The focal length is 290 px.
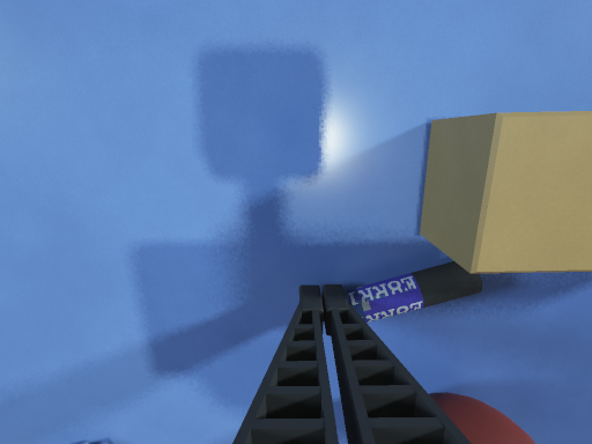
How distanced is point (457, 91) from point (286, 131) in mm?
63

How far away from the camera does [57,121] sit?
0.108 m

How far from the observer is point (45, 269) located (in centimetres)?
12.4

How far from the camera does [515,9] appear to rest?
0.098 metres

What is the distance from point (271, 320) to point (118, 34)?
12.3 centimetres

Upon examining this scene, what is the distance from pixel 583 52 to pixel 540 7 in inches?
0.88

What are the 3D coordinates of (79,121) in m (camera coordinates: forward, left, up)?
(0.108, 0.080, 0.037)

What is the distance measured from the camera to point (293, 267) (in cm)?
12.4

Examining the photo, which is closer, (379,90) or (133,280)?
(379,90)

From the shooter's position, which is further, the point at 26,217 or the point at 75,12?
the point at 26,217

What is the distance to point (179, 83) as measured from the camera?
0.342 feet

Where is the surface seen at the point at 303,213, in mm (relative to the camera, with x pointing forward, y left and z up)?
(118, -3, 3)

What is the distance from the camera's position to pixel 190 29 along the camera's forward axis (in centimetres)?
9.9

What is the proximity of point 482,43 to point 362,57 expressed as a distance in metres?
0.041

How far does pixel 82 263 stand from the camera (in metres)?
0.124

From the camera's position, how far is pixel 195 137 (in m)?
0.109

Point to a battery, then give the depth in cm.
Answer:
[413, 291], 11.3 cm
